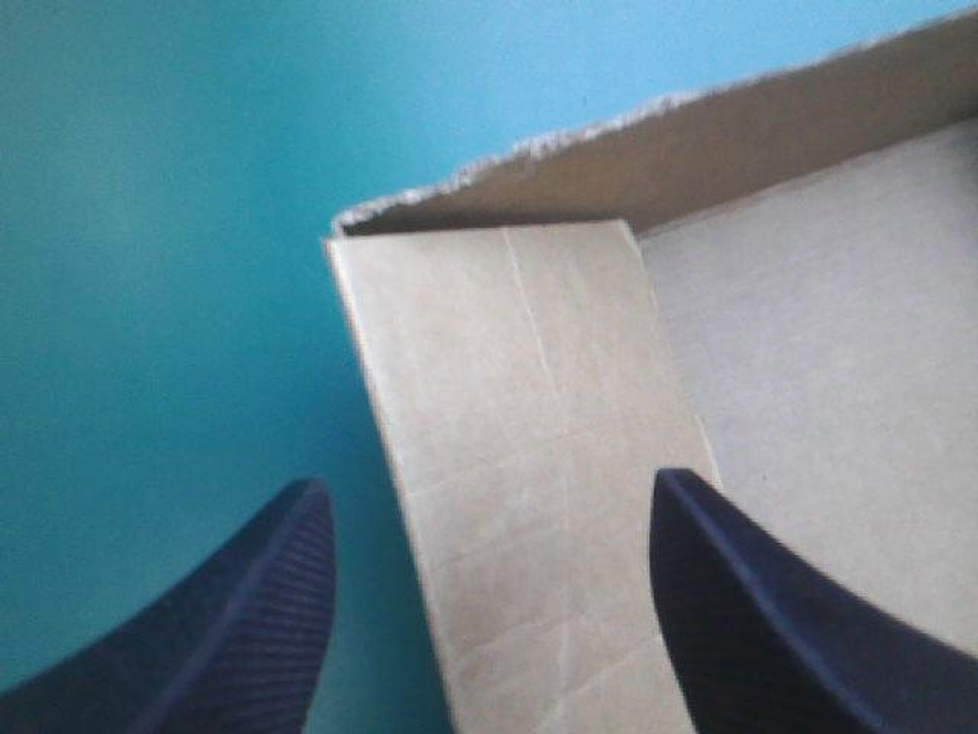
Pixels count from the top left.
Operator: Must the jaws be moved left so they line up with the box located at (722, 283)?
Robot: No
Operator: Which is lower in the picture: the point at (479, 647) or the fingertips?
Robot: The point at (479, 647)
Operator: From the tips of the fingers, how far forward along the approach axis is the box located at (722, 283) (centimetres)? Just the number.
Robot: 13.3
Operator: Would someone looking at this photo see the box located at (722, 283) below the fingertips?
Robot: No
